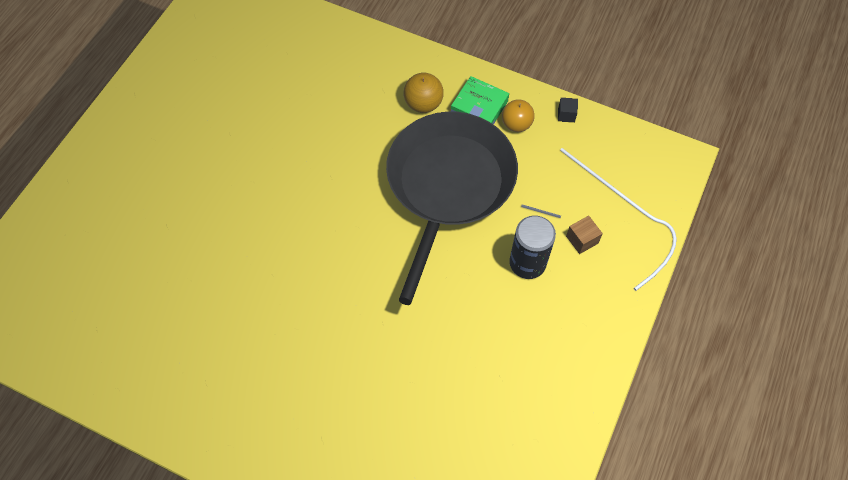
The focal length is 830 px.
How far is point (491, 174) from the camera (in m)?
1.555
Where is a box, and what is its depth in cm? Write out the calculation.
Pixel: (480, 100)
Edge pixels: (460, 93), (501, 111)
Apparent size = √((501 - 460)² + (111 - 93)²) = 45 px
Physical size ≈ 8.8 cm
Depth = focal length × physical size / apparent size = 830 × 8.8 / 45 = 162.3 cm
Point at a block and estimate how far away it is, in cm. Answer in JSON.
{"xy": [584, 234], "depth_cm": 145.7}
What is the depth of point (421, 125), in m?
1.567
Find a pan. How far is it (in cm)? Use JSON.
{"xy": [449, 176], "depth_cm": 155.3}
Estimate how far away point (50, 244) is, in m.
1.496
